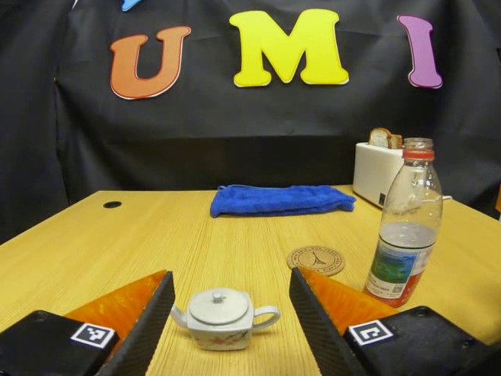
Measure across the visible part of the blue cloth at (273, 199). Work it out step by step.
True span ≈ 34.7 cm
Opposite edges: (212, 201), (355, 198)
Span in the image = √((355 − 212)² + (201 − 198)²) = 143 px
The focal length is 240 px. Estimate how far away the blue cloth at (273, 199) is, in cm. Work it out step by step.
Depth = focal length × true span / span in the image = 240 × 34.7 / 143 = 58.2 cm
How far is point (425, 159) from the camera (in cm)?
16.3
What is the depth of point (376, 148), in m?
0.503
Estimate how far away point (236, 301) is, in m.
0.178
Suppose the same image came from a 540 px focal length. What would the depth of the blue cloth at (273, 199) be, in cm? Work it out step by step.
Depth = focal length × true span / span in the image = 540 × 34.7 / 143 = 131.0 cm
